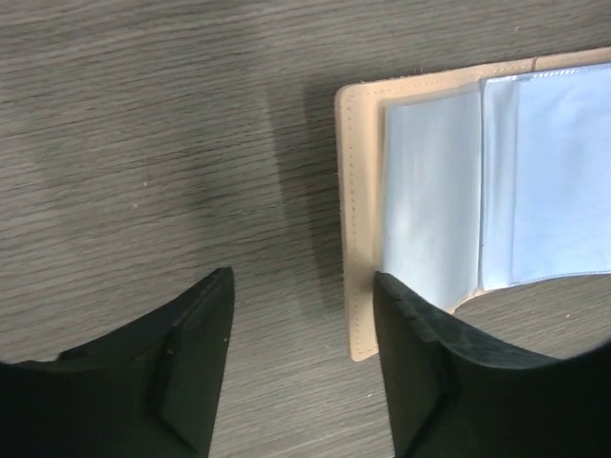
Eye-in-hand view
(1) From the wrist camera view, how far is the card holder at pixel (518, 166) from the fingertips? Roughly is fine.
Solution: 10 cm
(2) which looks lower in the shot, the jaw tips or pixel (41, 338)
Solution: pixel (41, 338)
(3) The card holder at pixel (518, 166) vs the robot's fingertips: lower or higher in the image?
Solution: higher
